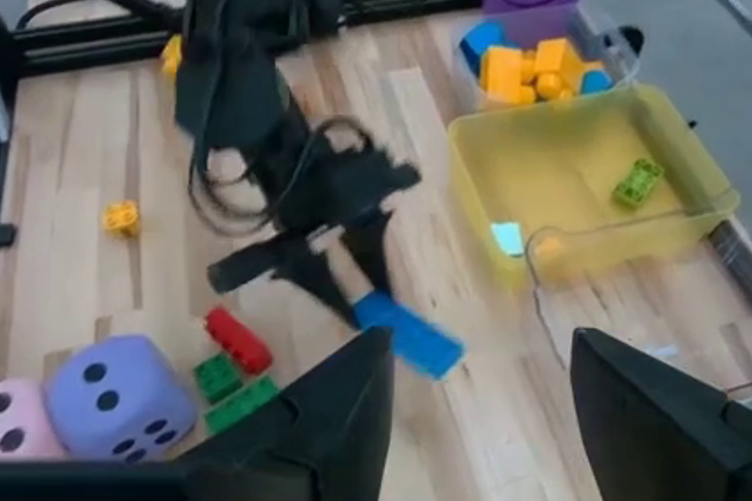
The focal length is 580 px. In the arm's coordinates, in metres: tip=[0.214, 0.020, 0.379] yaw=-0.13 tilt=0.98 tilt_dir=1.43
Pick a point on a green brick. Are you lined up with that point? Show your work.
Green brick: at (216, 373)
Going straight down, the gripper lands: below the image
Error right in the image ≈ -0.191 m
Error up in the image ≈ 0.152 m
Image right, in the arm's axes = (cos(yaw), sin(yaw)) = (cos(-0.13), sin(-0.13)) = (0.992, -0.130)
Image up, in the arm's axes = (-sin(yaw), cos(yaw)) = (0.130, 0.992)
Move = error right × image right + error up × image up = -0.191 × (0.992, -0.130) + 0.152 × (0.130, 0.992) = (-0.170, 0.176) m
Goal = tip + move = (0.214, 0.020) + (-0.170, 0.176) = (0.044, 0.196) m
Distance to move = √((-0.170)² + 0.176²) = 0.245 m
Lined up (within 0.02 m)? 0.245 ≥ 0.02, so no
